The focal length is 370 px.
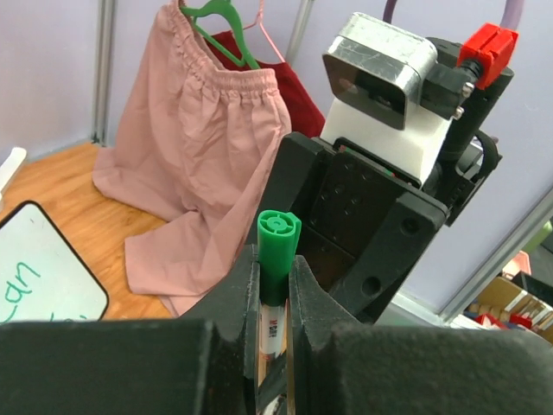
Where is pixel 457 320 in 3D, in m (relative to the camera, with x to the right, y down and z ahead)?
(0.437, 0.273, 0.893)

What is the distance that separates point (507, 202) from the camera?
0.719 metres

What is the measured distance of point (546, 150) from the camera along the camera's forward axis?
2.150 ft

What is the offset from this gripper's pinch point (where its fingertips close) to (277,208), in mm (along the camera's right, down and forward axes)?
(1, -19, 40)

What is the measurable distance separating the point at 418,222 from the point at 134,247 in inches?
26.14

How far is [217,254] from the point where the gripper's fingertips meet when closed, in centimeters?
51.6

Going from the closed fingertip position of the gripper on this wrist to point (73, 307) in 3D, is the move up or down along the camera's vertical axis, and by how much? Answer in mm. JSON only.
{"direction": "down", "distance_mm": 122}

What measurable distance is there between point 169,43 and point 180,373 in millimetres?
737

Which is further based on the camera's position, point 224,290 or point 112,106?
point 112,106

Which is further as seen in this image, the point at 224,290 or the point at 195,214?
the point at 195,214

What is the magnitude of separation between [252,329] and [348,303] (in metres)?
0.111

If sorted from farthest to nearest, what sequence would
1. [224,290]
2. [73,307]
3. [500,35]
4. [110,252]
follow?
1. [110,252]
2. [73,307]
3. [500,35]
4. [224,290]

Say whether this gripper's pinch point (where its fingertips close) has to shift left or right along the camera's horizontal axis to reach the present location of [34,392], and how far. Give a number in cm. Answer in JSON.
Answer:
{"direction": "left", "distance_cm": 1.9}

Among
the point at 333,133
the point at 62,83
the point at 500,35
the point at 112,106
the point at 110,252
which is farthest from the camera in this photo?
the point at 112,106

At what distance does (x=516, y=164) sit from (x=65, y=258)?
0.778 metres

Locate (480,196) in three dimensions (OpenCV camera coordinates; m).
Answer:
(0.401, -0.021, 0.729)

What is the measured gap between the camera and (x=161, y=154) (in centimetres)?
75.6

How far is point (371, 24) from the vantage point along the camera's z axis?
152mm

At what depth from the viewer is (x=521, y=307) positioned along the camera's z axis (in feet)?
5.930

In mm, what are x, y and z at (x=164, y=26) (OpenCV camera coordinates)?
(-202, -327, 673)

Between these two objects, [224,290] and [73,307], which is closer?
[224,290]

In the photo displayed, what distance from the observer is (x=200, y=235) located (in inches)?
29.07

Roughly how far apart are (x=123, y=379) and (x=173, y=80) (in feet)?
2.363

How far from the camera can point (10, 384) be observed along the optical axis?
0.030 meters

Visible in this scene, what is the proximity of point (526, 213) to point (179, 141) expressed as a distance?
0.683 meters

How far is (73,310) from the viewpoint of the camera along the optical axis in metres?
0.524

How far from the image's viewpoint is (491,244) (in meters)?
0.764
